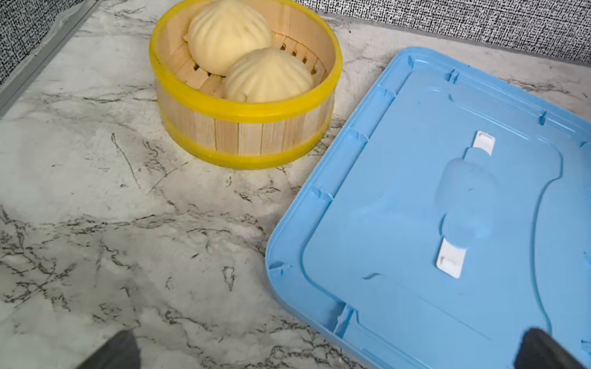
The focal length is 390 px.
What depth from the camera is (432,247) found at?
0.30 m

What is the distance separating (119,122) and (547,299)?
14.42 inches

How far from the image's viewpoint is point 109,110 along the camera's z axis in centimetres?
34.7

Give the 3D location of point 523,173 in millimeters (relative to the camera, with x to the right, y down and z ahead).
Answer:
(218, -10, 352)

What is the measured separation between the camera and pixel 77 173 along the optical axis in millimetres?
309

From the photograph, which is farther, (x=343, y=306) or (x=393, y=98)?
(x=393, y=98)

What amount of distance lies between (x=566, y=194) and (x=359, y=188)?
7.84 inches

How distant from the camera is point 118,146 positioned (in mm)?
326

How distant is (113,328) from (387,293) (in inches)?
6.87

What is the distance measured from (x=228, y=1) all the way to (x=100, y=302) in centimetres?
23.9

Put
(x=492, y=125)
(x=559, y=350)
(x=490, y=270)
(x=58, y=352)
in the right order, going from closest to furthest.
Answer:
(x=559, y=350) < (x=58, y=352) < (x=490, y=270) < (x=492, y=125)

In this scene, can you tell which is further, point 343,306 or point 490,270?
point 490,270

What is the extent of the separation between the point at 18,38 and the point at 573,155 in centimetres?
60.3

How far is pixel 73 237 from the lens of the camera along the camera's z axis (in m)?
0.28

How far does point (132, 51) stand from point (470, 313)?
37.8 cm

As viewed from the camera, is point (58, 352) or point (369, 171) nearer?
point (58, 352)

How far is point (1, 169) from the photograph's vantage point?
0.30 metres

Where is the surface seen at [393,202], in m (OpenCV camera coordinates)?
(0.083, 0.013, 0.318)

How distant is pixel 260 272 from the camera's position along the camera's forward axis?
0.28m

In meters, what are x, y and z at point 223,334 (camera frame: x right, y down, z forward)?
(-0.043, 0.085, 0.256)

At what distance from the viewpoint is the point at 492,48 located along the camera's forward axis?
0.48 meters

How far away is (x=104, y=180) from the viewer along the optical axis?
0.31 m

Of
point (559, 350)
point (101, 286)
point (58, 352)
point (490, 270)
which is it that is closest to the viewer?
point (559, 350)
